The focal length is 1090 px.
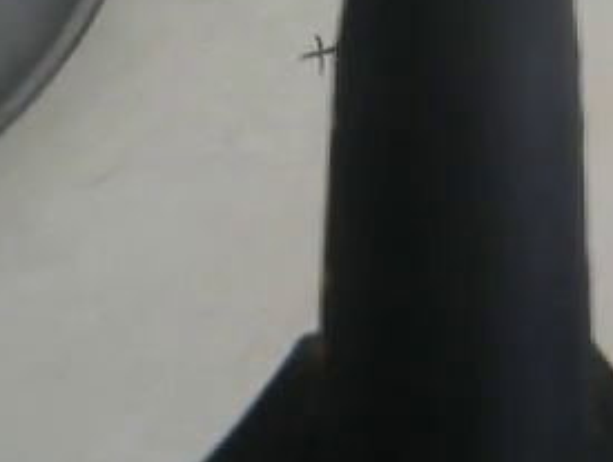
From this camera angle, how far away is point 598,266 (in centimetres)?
26.5

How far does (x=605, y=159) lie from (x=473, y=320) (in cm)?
20.0

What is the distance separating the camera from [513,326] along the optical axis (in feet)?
0.252

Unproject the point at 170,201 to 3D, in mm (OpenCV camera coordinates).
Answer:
(-32, -7, 267)

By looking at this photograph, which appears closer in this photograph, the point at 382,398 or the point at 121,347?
the point at 382,398

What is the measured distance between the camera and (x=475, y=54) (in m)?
0.078

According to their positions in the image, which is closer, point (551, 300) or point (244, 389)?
point (551, 300)

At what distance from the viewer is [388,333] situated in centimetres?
7.8

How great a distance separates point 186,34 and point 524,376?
0.669 ft

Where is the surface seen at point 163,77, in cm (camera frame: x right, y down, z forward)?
(-3.4, -3.7, 26.7)

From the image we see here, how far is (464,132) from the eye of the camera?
7.8cm

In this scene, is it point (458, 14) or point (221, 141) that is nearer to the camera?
point (458, 14)

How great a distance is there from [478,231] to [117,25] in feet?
0.672

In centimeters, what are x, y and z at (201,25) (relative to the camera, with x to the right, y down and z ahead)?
(-2.5, -5.0, 26.7)

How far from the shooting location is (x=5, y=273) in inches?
10.50

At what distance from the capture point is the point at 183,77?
26.7 centimetres

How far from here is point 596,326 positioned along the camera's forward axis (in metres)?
0.265

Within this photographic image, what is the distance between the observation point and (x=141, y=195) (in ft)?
0.875

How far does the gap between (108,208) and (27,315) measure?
0.097ft

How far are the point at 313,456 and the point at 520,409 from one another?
0.020 m
